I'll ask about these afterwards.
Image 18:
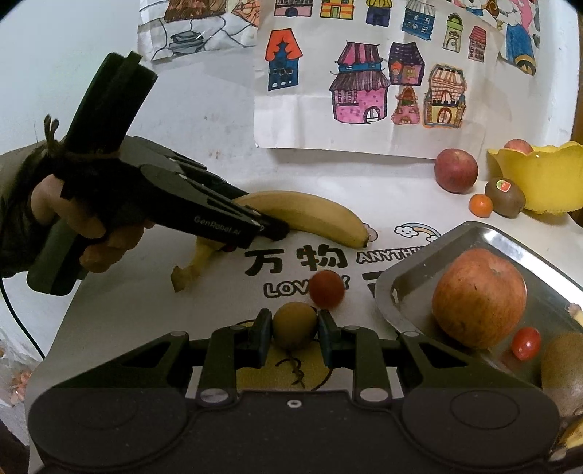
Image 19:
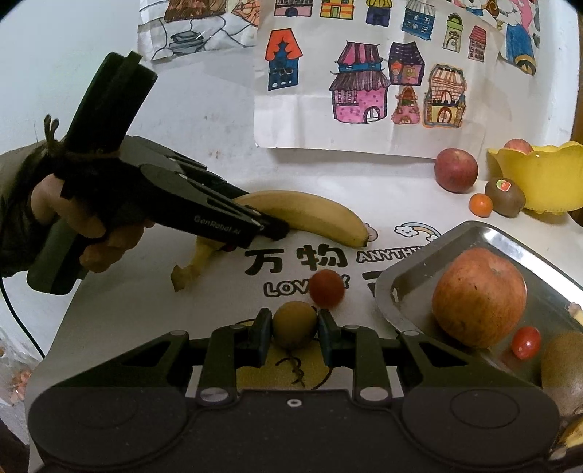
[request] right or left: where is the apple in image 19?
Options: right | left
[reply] right
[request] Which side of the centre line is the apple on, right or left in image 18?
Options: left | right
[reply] right
